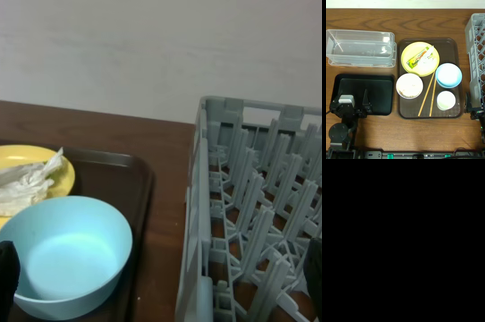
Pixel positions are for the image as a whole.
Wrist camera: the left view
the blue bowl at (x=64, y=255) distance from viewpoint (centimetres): 29
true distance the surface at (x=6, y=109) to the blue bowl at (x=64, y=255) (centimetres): 43
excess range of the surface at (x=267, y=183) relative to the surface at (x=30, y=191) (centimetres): 8
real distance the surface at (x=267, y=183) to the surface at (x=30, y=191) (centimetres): 31
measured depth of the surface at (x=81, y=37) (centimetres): 55
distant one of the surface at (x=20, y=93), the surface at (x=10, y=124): surface at (x=20, y=93)
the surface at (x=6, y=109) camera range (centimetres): 59
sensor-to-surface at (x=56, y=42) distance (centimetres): 56
